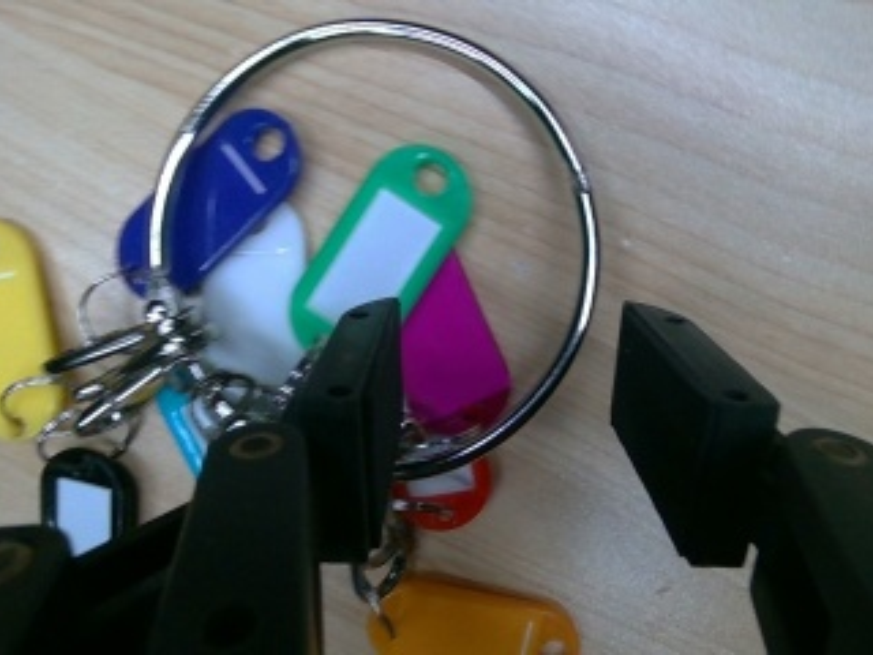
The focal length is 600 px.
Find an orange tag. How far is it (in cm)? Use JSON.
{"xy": [454, 618], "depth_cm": 13.0}
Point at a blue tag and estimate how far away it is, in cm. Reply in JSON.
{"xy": [238, 184], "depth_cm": 11.8}
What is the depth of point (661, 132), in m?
0.118
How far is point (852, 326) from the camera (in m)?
0.123
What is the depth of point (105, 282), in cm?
12.8
